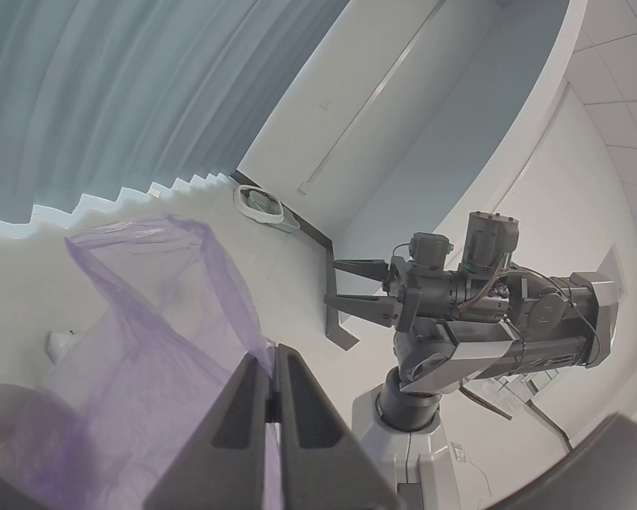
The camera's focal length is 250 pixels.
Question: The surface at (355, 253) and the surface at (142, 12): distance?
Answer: 1577 millimeters

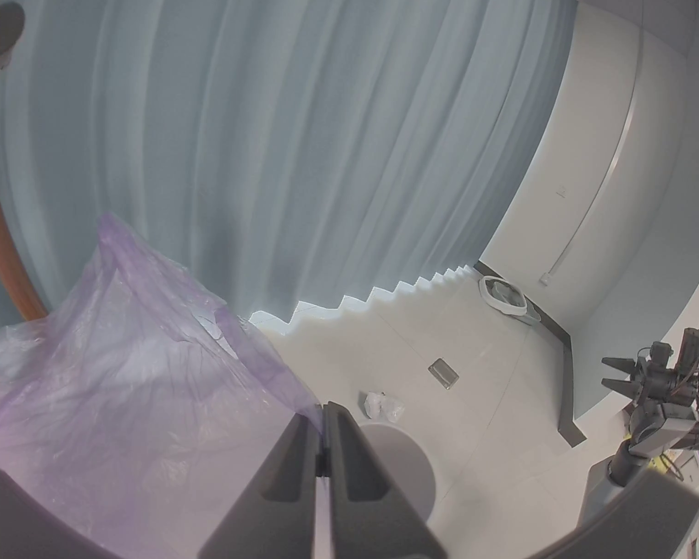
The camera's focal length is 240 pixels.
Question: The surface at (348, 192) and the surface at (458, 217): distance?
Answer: 785 millimeters

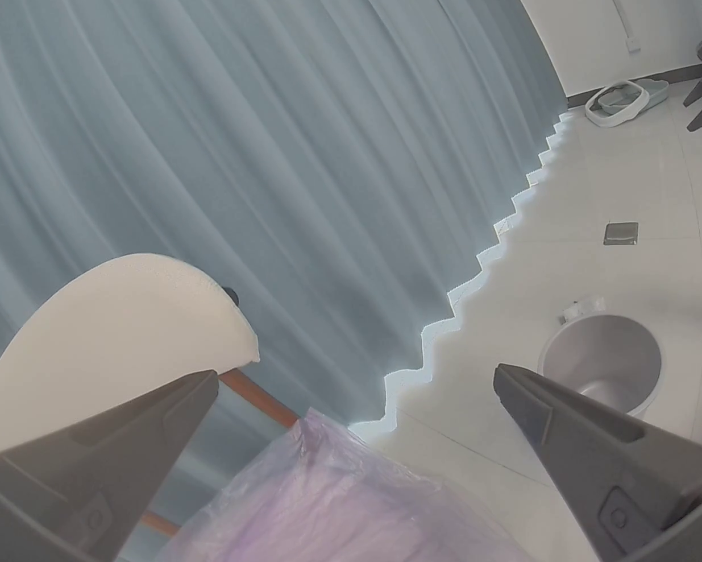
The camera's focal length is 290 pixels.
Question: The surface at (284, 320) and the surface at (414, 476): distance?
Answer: 425 millimeters

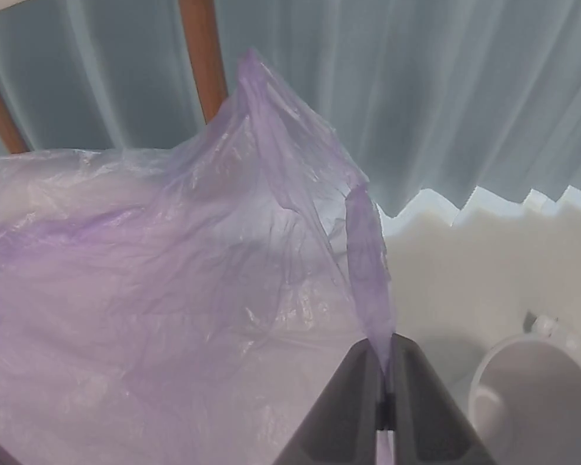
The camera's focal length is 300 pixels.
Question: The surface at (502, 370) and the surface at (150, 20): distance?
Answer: 858 millimeters

